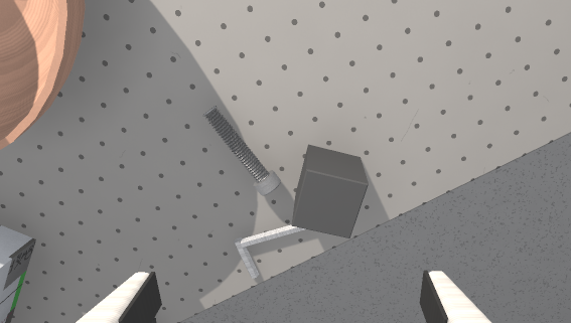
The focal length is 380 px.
Prompt: If I'm looking through this camera, how far away is the block located at 329,192 in cm? Digits only.
Response: 19.6

Prompt: From the camera, how far is pixel 77,302 in cm? Digits only.
Response: 29.1

Prompt: Range to the hex key located at 257,239 in cm? Digits only.
Response: 25.3

Prompt: If I'm looking through this camera, how far away is the bolt located at 244,153 in cm? Digits only.
Response: 22.5

